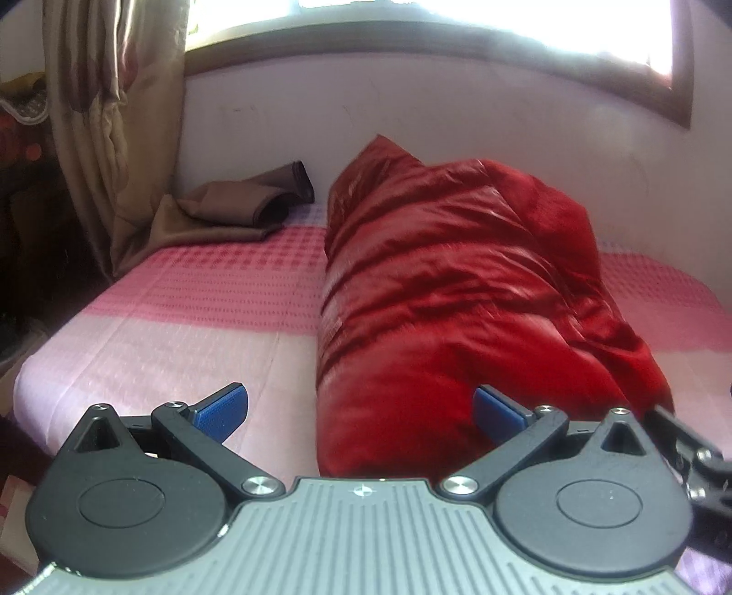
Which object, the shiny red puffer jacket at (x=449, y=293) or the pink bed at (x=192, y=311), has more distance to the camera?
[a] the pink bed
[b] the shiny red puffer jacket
a
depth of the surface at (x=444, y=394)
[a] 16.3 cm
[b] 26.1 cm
a
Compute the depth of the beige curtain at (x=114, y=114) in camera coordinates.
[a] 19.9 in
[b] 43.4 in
a
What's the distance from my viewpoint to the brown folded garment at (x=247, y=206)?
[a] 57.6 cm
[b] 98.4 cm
a
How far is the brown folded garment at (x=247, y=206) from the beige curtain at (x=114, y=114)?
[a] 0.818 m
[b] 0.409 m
b
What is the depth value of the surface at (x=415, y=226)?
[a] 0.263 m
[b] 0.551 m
a
